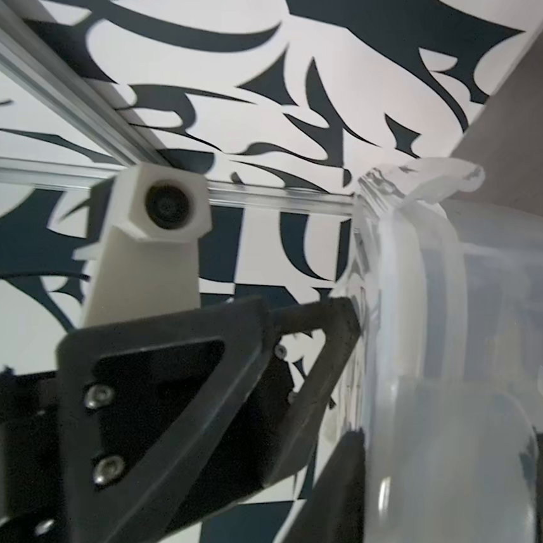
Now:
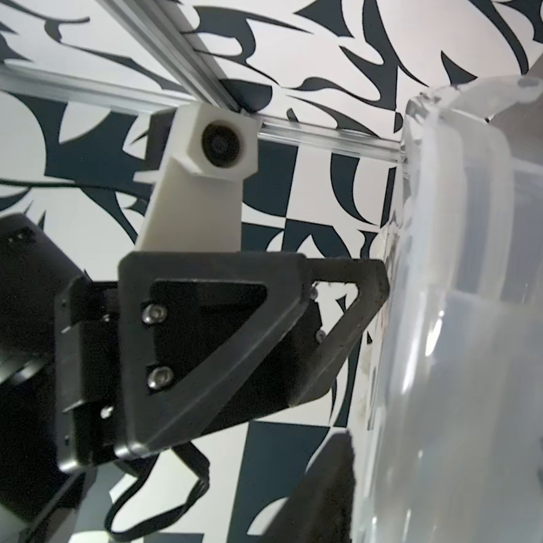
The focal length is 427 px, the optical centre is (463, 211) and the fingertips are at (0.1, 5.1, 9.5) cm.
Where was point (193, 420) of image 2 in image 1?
[152, 514]
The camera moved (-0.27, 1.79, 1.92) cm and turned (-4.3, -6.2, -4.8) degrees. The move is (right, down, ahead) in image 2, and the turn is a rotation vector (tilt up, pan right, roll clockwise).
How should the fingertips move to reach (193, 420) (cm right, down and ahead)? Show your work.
In image 1: (152, 514)
Lens distortion: small, but non-square pixels can throw off triangulation
Depth by eye ≈ 14.0 cm
Right of the camera ≈ -8.8 cm
Down from the camera ≈ 6.4 cm
From the fingertips = (right, down, depth) - fingertips = (-8.8, 6.4, 14.0) - (0.1, 5.1, 9.5) = (-8.9, 1.3, 4.5) cm
Would closing now pinch that exact spot? no
